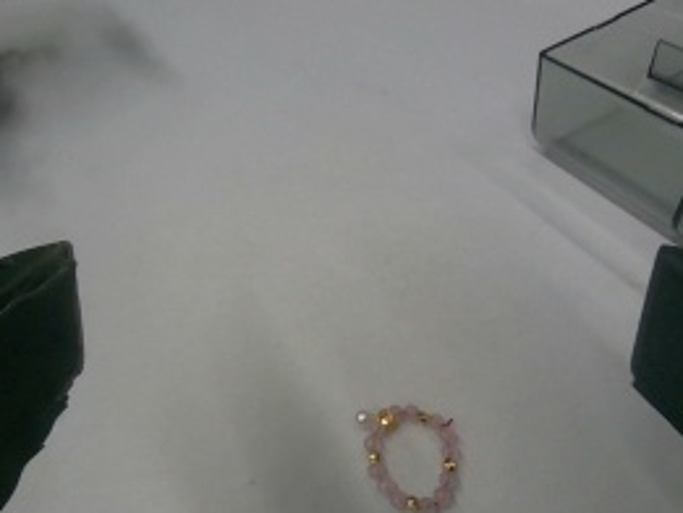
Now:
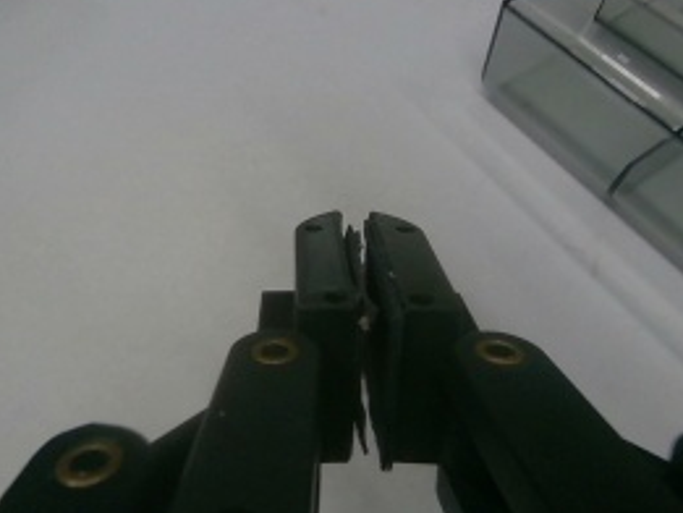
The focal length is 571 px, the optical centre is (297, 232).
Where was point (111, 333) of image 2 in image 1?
[172, 360]
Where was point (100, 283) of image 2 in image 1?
[168, 318]
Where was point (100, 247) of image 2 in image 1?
[171, 287]
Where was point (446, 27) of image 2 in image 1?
[502, 96]
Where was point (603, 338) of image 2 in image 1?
hidden
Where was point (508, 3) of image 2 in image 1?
[546, 54]
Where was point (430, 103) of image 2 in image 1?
[485, 159]
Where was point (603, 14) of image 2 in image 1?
[658, 70]
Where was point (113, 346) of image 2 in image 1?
[173, 372]
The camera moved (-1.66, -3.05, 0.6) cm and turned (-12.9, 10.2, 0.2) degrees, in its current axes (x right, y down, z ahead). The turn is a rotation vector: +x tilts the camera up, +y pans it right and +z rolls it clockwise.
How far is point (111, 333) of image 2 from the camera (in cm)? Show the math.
Same point in image 1: (172, 360)
Lens distortion: small
With the camera's turn undone = (172, 360) rotated by (12.9, -10.2, -0.2) degrees = (65, 233)
Shift in y = 233 − 333 = -100 px
Pixels from centre = 233 − 232 = 1 px
Depth = (focal length × move down − pixels from centre × move ahead) ÷ shift = (571 × (-3.05) − 1 × 0.6) ÷ (-100) = (-1741.55 − 0.6) ÷ (-100) = -1742.15 ÷ (-100) = 17.4 cm
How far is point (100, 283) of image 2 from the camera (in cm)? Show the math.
Same point in image 1: (168, 318)
Lens distortion: small
With the camera's turn undone = (168, 318) rotated by (12.9, -10.2, -0.2) degrees = (57, 190)
Shift in y = 190 − 283 = -93 px
Pixels from centre = 190 − 232 = -42 px
Depth = (focal length × move down − pixels from centre × move ahead) ÷ shift = (571 × (-3.05) − (-42) × 0.6) ÷ (-93) = (-1741.55 − (-25.2)) ÷ (-93) = -1716.35 ÷ (-93) = 18.5 cm
